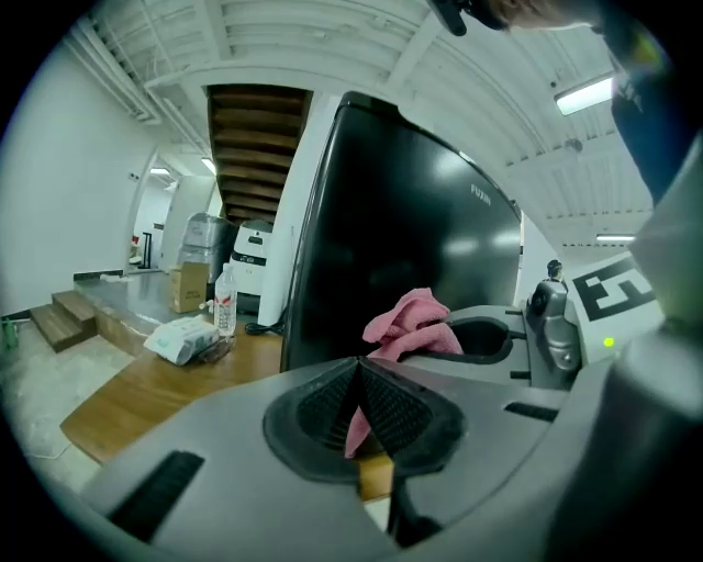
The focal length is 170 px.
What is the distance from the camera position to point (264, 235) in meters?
1.713

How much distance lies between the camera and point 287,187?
1134 mm

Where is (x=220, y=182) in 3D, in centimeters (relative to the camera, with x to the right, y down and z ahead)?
(-211.5, -148.5, 195.6)

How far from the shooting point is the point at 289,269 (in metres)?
1.458

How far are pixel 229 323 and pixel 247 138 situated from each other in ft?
7.858

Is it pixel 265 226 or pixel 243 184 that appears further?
pixel 243 184

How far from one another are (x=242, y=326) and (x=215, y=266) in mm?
1775

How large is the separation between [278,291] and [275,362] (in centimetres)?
96.6

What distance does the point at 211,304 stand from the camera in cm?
129.6

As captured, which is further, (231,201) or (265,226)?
(231,201)

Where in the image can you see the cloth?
(411, 324)

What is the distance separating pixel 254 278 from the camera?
5.529 feet

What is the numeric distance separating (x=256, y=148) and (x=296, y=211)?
4.743 feet

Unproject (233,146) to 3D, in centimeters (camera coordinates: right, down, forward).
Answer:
(-167.2, -180.0, 160.4)

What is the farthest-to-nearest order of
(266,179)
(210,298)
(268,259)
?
1. (266,179)
2. (210,298)
3. (268,259)

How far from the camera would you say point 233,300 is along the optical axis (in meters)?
0.450

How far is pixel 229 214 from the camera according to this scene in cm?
248.4

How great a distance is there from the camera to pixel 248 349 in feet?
1.397
